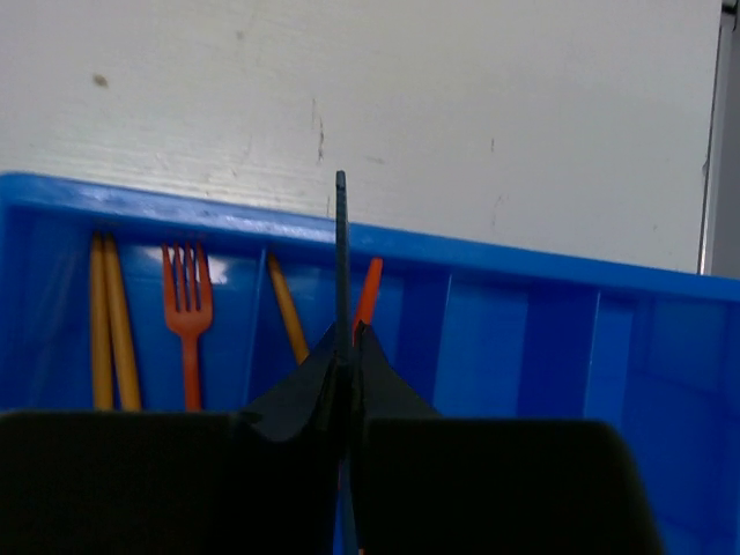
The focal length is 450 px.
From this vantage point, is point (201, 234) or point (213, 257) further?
point (213, 257)

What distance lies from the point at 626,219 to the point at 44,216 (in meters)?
0.325

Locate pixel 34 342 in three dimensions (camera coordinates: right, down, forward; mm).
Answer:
(-129, 22, 172)

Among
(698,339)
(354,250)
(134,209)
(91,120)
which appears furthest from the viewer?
(698,339)

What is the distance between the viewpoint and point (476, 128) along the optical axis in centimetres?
27.4

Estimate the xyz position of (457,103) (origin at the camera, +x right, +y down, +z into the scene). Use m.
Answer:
(0.052, -0.109, 0.271)

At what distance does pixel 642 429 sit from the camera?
11.14 inches

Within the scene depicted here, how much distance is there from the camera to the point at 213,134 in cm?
23.4

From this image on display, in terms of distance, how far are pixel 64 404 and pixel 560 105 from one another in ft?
1.071

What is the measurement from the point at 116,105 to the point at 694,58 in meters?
0.376

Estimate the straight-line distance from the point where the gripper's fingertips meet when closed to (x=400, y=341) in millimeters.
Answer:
109

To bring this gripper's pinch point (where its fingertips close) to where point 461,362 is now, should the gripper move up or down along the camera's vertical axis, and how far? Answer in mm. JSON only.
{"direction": "down", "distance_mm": 30}

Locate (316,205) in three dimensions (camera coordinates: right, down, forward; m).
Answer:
(-0.030, -0.044, 0.250)

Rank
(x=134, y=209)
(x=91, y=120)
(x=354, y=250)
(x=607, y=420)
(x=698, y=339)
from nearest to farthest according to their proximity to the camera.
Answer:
(x=134, y=209) → (x=354, y=250) → (x=91, y=120) → (x=698, y=339) → (x=607, y=420)

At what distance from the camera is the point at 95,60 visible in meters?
0.219

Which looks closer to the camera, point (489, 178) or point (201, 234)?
point (201, 234)

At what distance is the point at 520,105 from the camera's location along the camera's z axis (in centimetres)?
28.2

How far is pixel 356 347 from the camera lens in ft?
0.392

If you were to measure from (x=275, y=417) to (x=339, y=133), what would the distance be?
0.681 feet

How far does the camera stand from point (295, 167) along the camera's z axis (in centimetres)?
24.6

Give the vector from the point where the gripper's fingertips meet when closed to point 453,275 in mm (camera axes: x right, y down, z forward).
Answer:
(49, -21, 82)

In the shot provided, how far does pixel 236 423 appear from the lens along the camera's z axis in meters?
0.036

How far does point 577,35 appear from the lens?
0.292 metres

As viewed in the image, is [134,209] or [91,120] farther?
[91,120]

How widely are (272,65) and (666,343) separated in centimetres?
28.2

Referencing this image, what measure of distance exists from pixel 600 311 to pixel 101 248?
11.50 inches

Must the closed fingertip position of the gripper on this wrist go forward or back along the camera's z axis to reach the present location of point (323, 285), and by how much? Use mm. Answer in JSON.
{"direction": "forward", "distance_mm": 98}
